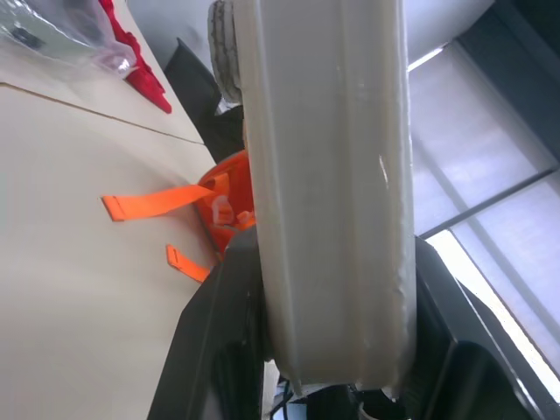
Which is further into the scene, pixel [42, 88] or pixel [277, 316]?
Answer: pixel [42, 88]
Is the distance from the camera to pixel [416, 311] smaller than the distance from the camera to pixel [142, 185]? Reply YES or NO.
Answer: YES
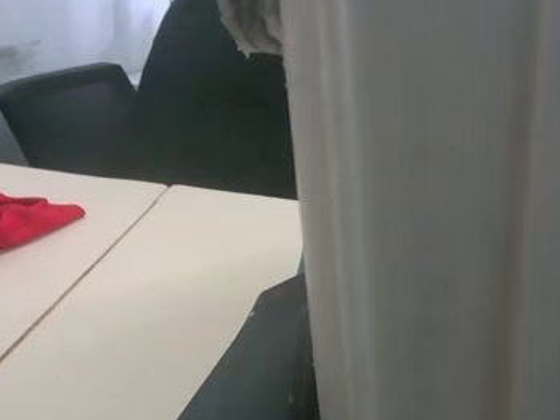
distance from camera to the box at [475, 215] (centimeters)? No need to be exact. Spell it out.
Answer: six centimetres
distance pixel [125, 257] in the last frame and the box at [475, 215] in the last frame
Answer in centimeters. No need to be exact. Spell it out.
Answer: fifty-one centimetres
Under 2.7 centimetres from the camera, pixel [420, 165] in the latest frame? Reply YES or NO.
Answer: NO
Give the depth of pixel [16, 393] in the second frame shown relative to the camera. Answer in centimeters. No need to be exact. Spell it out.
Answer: thirty-seven centimetres
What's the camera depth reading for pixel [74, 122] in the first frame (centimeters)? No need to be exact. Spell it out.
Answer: twenty-eight centimetres
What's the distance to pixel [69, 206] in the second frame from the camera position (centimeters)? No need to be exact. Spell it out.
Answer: sixty centimetres
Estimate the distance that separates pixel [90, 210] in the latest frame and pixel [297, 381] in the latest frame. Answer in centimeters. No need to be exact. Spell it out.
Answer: fifty-seven centimetres
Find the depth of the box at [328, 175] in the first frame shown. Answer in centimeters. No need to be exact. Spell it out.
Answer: six centimetres
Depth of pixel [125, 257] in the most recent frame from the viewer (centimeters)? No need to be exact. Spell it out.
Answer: fifty-four centimetres
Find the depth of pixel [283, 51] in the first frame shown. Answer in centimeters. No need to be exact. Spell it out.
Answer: six centimetres
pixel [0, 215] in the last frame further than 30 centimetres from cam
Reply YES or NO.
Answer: YES
